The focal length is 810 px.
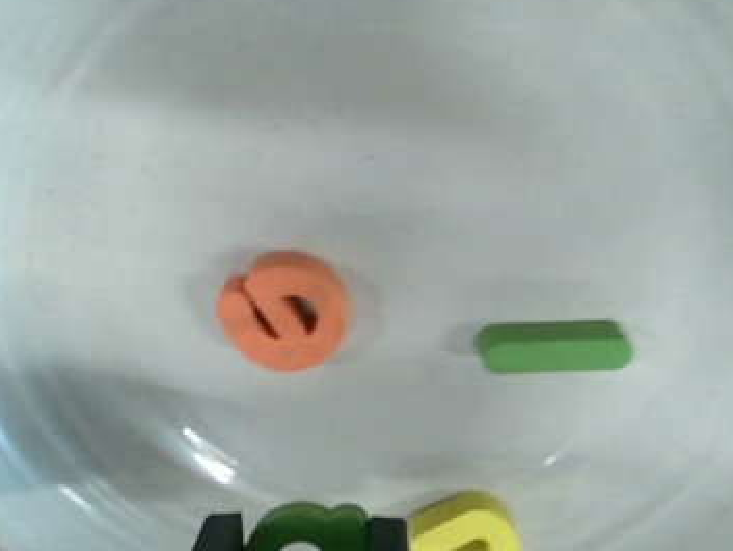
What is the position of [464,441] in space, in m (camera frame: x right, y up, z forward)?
(0.023, -0.040, 0.192)

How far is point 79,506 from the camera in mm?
187

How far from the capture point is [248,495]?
0.645 ft

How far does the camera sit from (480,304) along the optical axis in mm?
175

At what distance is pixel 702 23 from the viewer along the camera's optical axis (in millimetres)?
142

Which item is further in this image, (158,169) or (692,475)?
(692,475)

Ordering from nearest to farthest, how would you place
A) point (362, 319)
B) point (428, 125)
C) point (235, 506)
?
point (428, 125) < point (362, 319) < point (235, 506)

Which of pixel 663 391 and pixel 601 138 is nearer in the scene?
pixel 601 138

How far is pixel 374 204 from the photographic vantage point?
164 mm

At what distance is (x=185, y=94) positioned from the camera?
0.500 feet

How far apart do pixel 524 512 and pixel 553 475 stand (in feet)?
0.04

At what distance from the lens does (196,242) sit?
16.7cm

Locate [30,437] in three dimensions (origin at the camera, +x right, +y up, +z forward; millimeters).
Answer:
(-75, -36, 179)

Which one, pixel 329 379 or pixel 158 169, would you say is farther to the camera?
pixel 329 379

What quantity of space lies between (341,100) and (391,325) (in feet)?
0.17

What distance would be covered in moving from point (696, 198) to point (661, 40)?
3.4 centimetres

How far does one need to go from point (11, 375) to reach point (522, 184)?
116 mm

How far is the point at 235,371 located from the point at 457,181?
2.60 inches

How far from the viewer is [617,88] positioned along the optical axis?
15.2cm

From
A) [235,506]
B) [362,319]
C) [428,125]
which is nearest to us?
[428,125]

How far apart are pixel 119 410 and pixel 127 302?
1.11 inches

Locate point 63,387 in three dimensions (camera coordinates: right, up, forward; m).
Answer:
(-0.068, -0.025, 0.179)

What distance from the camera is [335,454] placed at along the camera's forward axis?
19.4 centimetres
